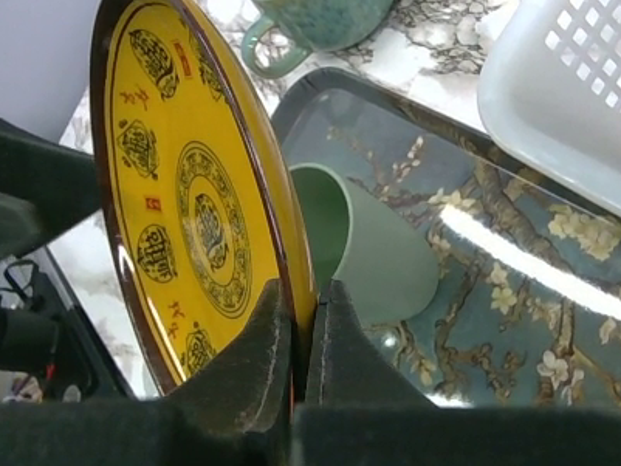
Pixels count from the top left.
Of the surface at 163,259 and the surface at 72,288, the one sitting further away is the surface at 72,288.
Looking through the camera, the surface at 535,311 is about 32.4 centimeters away.
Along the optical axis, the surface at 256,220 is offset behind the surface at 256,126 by 4.2 centimeters.
